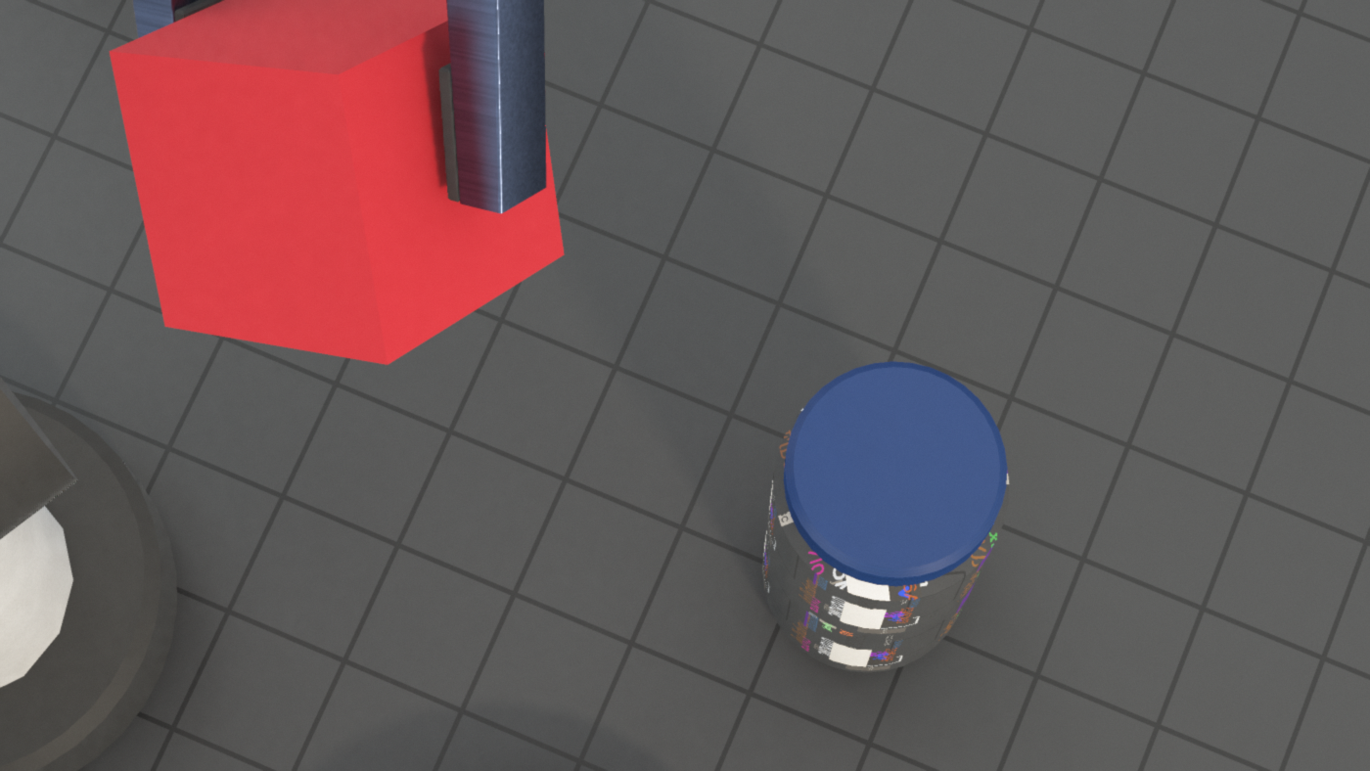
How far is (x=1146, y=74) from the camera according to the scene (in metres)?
0.89

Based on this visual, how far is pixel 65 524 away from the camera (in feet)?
2.67

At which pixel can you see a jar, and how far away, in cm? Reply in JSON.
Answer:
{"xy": [882, 515], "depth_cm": 70.8}

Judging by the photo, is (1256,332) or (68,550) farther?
(1256,332)

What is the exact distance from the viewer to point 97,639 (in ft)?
2.64

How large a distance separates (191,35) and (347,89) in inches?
1.71

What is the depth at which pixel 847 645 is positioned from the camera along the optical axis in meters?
0.79

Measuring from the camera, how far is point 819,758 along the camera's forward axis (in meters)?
0.83

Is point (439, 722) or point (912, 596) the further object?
point (439, 722)

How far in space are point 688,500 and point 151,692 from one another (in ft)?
0.55

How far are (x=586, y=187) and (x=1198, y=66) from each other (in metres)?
0.19

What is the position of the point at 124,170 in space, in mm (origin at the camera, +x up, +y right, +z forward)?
(66, -171, 877)

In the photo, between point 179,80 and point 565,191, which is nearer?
point 179,80

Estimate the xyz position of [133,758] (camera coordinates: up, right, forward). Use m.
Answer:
(-0.108, -0.160, 0.830)

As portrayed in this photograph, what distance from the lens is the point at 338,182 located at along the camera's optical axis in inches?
18.63

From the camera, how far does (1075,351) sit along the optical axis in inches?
33.92

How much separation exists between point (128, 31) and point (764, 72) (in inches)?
7.77

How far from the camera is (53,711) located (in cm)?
79.8
